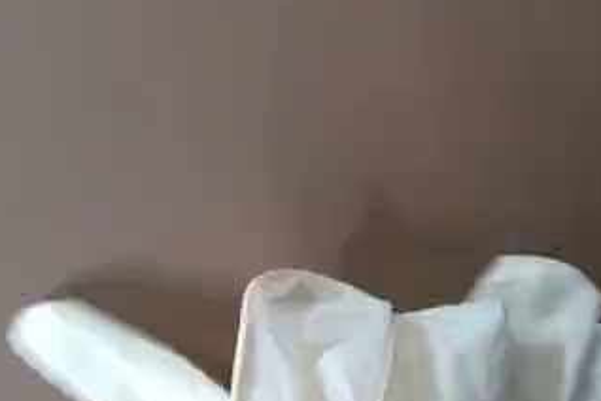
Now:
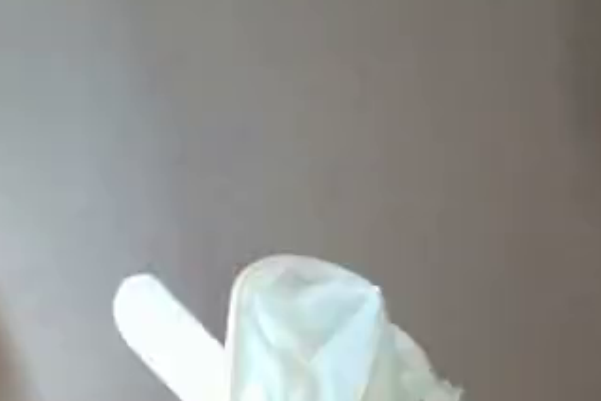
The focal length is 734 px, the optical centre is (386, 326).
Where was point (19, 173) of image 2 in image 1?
out of view
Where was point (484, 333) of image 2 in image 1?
out of view
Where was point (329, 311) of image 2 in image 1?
moved
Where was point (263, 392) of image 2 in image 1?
moved
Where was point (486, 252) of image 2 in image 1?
out of view
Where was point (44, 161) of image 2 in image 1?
out of view
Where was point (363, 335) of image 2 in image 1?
moved
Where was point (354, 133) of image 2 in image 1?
out of view
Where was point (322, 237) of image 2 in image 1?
out of view
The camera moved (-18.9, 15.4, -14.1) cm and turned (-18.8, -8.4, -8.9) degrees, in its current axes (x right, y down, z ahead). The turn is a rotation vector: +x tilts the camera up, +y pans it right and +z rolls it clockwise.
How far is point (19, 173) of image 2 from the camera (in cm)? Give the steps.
Match in image 1: out of view, so can't triangulate
Depth by eye: about 38.1 cm
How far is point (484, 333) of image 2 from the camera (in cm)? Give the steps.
Match in image 1: out of view, so can't triangulate
Depth by eye: about 41.3 cm
